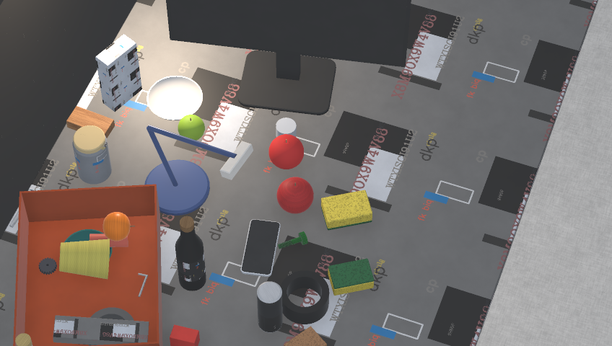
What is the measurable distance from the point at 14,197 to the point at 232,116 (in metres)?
0.701

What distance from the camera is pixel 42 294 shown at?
3.493 meters

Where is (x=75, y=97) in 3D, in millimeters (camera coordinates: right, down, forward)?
(-626, -205, 4332)

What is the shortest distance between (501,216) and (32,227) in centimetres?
105.8

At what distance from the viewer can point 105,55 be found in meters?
3.657

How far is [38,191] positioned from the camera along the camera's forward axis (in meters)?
3.507

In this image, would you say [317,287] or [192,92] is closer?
[317,287]

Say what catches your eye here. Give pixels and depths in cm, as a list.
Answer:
- block (89, 119): 373.9 cm

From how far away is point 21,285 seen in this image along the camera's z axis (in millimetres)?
3424

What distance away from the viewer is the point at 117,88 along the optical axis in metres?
3.732

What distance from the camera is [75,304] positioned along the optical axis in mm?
3478

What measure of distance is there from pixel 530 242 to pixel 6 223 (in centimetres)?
153.7

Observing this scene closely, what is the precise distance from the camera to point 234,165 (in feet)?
11.127

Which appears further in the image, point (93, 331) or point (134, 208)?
point (134, 208)

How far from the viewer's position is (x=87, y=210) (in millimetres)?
3577

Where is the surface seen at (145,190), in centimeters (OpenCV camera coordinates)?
(-35.5, 3.9, 353.0)

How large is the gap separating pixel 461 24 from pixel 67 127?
0.998 m

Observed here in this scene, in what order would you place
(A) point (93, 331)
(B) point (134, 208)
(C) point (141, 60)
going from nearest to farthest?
(A) point (93, 331) → (B) point (134, 208) → (C) point (141, 60)
